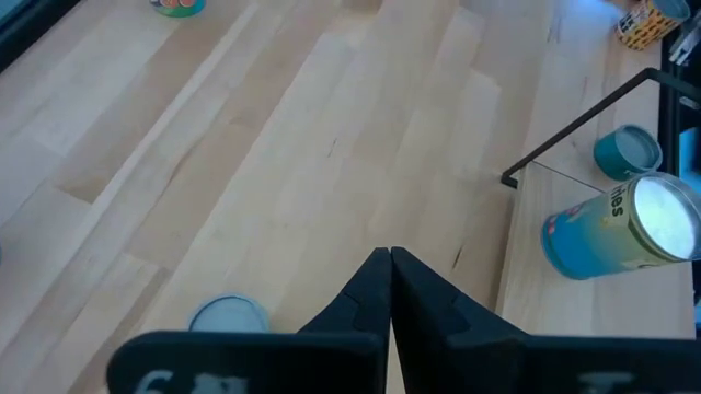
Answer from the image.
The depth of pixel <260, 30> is 414 millimetres.
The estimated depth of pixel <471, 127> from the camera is 428 millimetres.
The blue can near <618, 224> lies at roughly 267 millimetres from the camera.
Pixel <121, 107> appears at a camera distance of 348 millimetres.
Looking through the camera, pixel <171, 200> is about 327 millimetres away.
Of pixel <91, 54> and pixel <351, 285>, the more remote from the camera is pixel <91, 54>.
